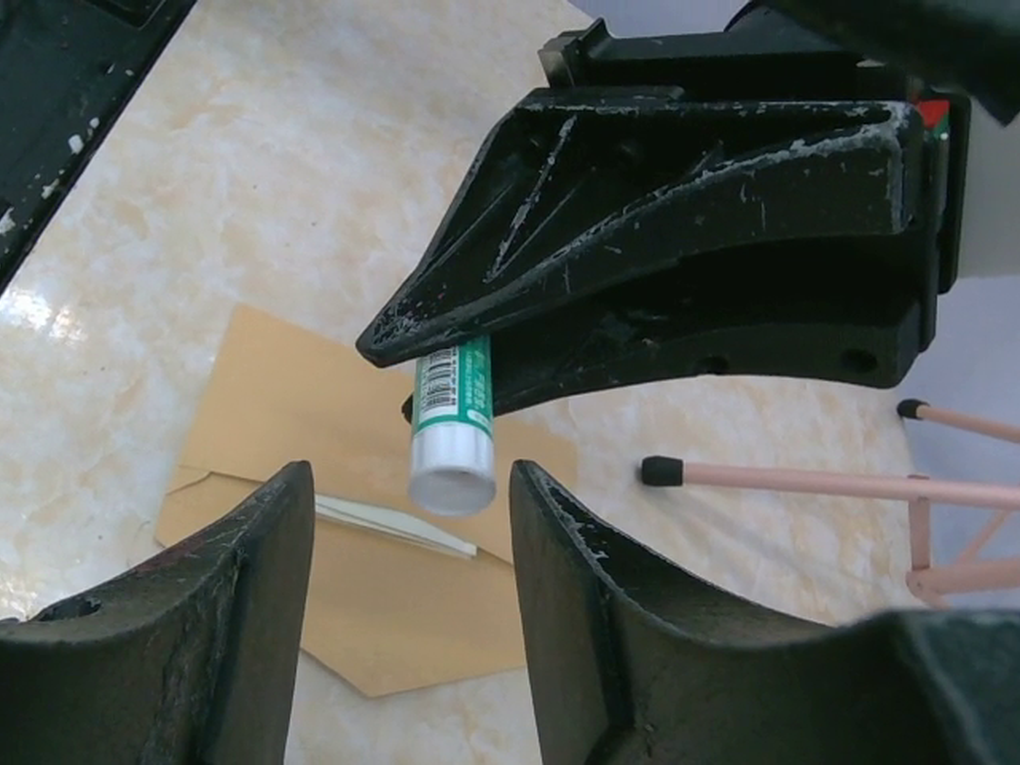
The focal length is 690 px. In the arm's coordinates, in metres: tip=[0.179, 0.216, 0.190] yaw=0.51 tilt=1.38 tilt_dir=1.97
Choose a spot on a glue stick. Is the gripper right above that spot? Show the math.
Glue stick: at (451, 490)
Going straight down, the gripper lands at: (412, 482)
Offset right in the image ≈ 0.008 m
Offset up in the image ≈ -0.001 m
Image right, in the arm's axes = (cos(yaw), sin(yaw)) = (cos(0.51), sin(0.51)) = (0.873, 0.488)
Image up, in the arm's axes = (-sin(yaw), cos(yaw)) = (-0.488, 0.873)
Move = offset right × image right + offset up × image up = 0.008 × (0.873, 0.488) + (-0.001) × (-0.488, 0.873) = (0.007, 0.003) m
Goal = tip + move = (0.179, 0.216) + (0.007, 0.003) = (0.186, 0.219) m
Length of the move = √(0.007² + 0.003²) = 0.008 m
Lined up (within 0.02 m)? 0.008 < 0.02, so yes
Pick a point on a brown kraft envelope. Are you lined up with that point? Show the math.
Brown kraft envelope: at (413, 609)
Going straight down, the gripper lands at: (412, 482)
Offset right in the image ≈ 0.099 m
Offset up in the image ≈ 0.007 m (as if seen from straight overhead; perspective puts the point's pixel below the landing spot)
Image right, in the arm's axes = (cos(yaw), sin(yaw)) = (cos(0.51), sin(0.51)) = (0.873, 0.488)
Image up, in the arm's axes = (-sin(yaw), cos(yaw)) = (-0.488, 0.873)
Move = offset right × image right + offset up × image up = 0.099 × (0.873, 0.488) + 0.007 × (-0.488, 0.873) = (0.083, 0.054) m
Goal = tip + move = (0.179, 0.216) + (0.083, 0.054) = (0.262, 0.270) m
Length of the move = √(0.083² + 0.054²) = 0.099 m
Lined up (within 0.02 m)? 0.099 ≥ 0.02, so no
